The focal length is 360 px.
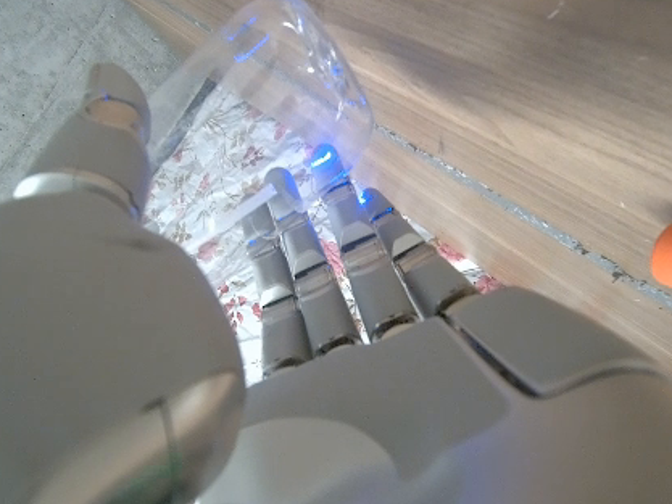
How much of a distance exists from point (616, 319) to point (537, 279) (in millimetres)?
74

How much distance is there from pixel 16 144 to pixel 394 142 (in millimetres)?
792

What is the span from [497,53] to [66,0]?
2.692ft

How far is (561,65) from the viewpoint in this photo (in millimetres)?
137

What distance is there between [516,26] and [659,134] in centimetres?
6.2

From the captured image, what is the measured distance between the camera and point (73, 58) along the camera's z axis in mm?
704

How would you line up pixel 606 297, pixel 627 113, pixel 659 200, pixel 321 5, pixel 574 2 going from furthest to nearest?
pixel 606 297 → pixel 321 5 → pixel 659 200 → pixel 627 113 → pixel 574 2

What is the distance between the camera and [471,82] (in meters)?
0.183

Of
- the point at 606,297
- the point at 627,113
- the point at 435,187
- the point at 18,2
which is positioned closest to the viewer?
the point at 627,113

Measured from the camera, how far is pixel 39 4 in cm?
62.9

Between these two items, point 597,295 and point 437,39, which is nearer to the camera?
point 437,39

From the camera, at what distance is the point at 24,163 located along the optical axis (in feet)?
2.415

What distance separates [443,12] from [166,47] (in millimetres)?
855

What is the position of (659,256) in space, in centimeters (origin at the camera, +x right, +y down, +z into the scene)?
(13.4, 0.2, 15.2)

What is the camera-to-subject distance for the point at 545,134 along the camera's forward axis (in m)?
0.176

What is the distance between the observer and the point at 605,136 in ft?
0.494

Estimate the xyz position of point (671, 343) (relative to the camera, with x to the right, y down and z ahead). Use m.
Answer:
(0.255, 0.065, 0.279)

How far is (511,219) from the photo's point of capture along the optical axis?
291 millimetres

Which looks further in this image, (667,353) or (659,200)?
(667,353)

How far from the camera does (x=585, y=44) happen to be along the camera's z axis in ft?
0.403

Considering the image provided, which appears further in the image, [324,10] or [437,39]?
[324,10]

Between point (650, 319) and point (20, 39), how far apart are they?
95.4 centimetres

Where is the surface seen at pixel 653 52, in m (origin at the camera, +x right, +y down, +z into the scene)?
(0.094, -0.054, 0.110)
